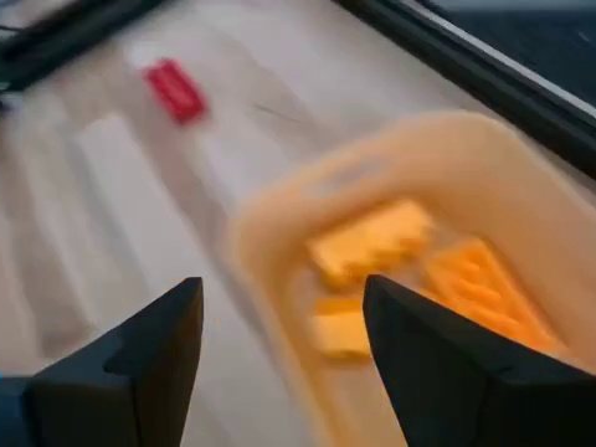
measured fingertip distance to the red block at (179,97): 258 millimeters
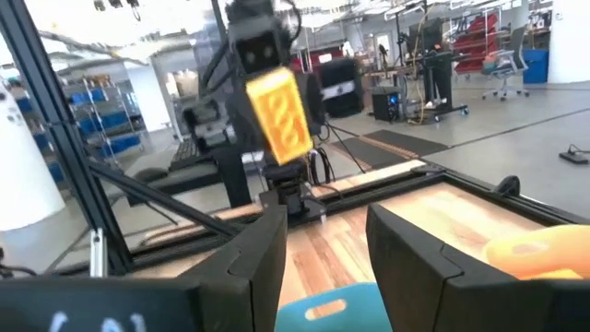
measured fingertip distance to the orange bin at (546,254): 385 millimeters
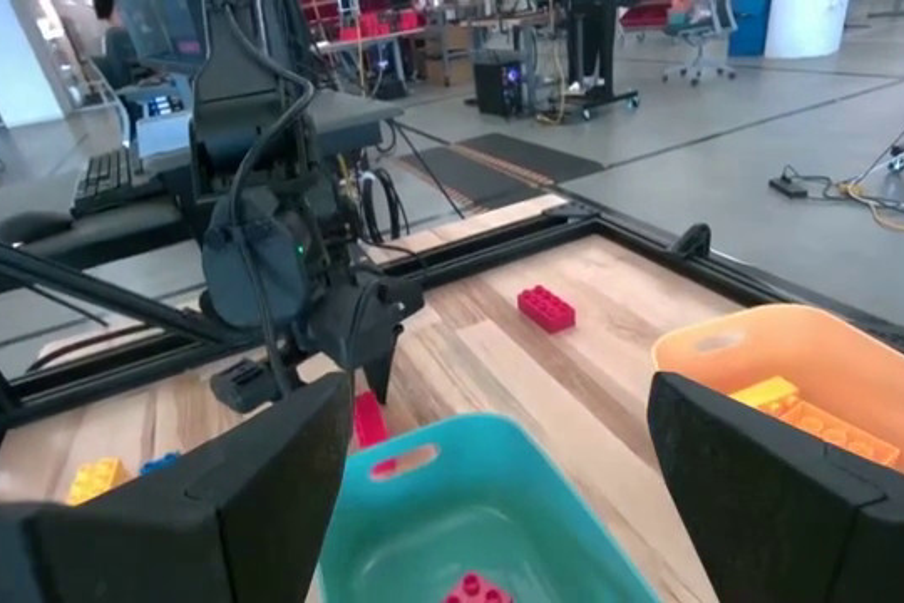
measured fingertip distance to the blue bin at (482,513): 292 millimeters
